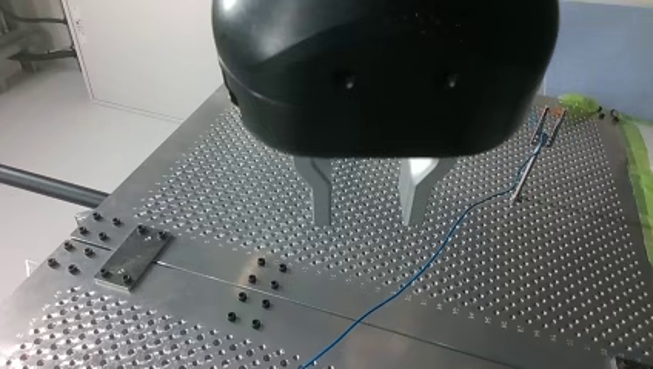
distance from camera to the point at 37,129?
192.7 cm.

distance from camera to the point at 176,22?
172.3 cm.

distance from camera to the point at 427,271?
63.3 cm.

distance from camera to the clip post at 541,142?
69.1 cm.

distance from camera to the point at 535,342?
56.5 cm.

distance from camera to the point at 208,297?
56.9 cm.

